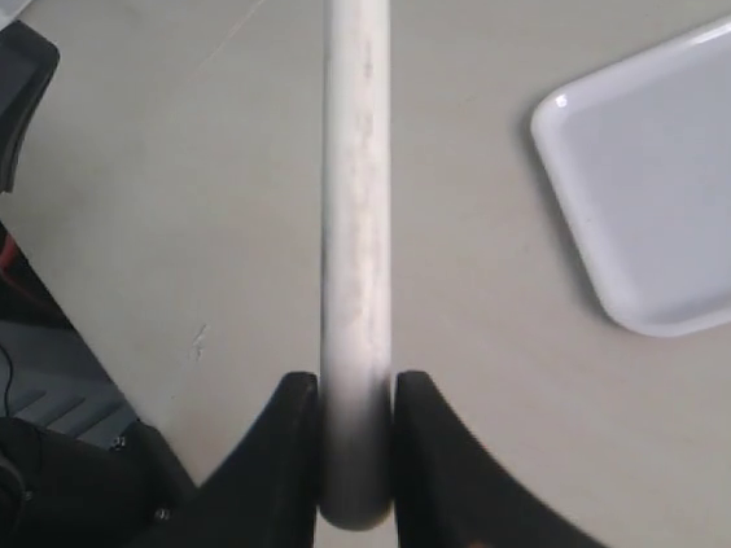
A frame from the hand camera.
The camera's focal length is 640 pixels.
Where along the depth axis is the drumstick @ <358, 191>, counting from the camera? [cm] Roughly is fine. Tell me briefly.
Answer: I'd estimate 11 cm.
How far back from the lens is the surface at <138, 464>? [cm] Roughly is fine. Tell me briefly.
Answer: Looks like 42 cm.
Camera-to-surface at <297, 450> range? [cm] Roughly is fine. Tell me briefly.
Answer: The camera is 9 cm from the surface at <297, 450>.
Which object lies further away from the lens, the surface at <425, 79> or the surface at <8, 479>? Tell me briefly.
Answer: I'd go with the surface at <425, 79>.
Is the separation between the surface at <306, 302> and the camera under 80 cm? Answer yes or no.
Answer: Yes
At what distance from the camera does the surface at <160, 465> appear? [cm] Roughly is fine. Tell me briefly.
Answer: It's about 41 cm away.
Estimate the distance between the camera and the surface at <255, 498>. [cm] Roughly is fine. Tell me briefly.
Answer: About 8 cm.
